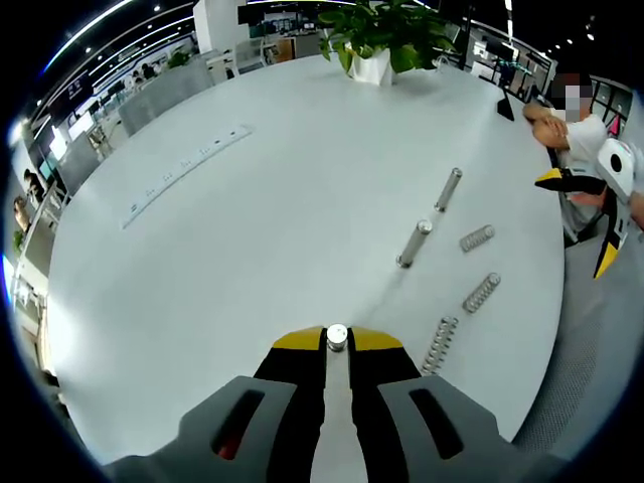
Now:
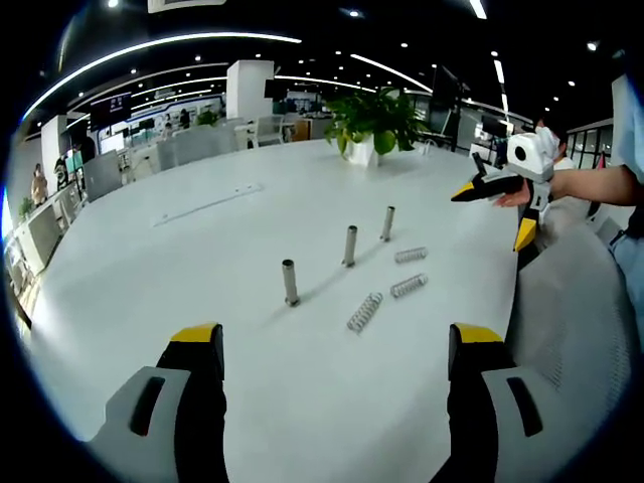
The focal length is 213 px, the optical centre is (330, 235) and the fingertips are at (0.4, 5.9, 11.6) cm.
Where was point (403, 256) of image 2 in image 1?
[468, 241]
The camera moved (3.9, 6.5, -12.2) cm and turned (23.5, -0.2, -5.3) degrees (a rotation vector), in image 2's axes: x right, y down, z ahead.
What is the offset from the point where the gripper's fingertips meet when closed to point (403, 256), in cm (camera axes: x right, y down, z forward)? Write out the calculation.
In image 1: (468, 241)
Lens distortion: large, but it has little effect on this depth
Corrected for the turn = (468, 241) rotated by (-23.5, 0.2, 5.3) degrees = (480, 350)
Parallax in y = 350 - 256 = 94 px
Pixels from centre = 350 - 235 = 115 px
Depth = (focal length * move down - pixels from centre * move ahead) / parallax = (213 * 6.5 - 115 * (-12.2)) / 94 = (1384.5 - (-1403)) / 94 = 2787.5 / 94 = 29.7 cm
Right of the camera: about 10.5 cm
Down from the camera: about 2.9 cm
Offset = (right, down, depth) - fingertips = (10.5, 2.9, 29.7) - (0.4, 5.9, 11.6) = (10.1, -3.0, 18.1) cm
Between the fingers? no
